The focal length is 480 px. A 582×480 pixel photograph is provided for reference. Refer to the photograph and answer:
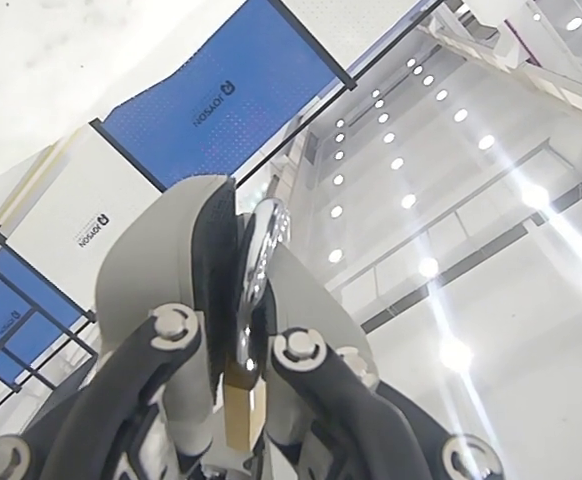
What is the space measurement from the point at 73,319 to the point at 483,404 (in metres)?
6.752

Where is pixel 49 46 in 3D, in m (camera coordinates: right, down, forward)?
(-0.094, -0.076, 0.176)

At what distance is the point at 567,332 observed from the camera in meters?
8.314

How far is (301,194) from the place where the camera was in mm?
11714

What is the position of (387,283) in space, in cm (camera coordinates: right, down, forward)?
(189.9, 85.6, 968.4)

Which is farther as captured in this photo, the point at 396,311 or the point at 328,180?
the point at 328,180

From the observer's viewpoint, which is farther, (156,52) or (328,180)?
(328,180)

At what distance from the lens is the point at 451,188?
10.170 m

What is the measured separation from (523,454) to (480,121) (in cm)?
667.3

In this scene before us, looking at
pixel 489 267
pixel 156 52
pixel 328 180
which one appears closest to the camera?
pixel 156 52

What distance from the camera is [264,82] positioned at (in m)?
3.186

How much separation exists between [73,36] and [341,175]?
460.87 inches

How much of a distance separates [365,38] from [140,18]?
3.008m

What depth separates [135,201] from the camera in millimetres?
3859

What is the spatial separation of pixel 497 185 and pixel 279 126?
770.6cm

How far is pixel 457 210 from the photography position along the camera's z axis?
9834 millimetres

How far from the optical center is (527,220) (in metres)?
9.308

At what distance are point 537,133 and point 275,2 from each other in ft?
28.581

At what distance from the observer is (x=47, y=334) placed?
4.691 m

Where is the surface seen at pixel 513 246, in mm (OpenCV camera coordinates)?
(4203, 120, 9384)

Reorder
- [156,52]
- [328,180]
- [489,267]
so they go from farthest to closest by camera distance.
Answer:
[328,180]
[489,267]
[156,52]

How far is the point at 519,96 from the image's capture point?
10.501 m
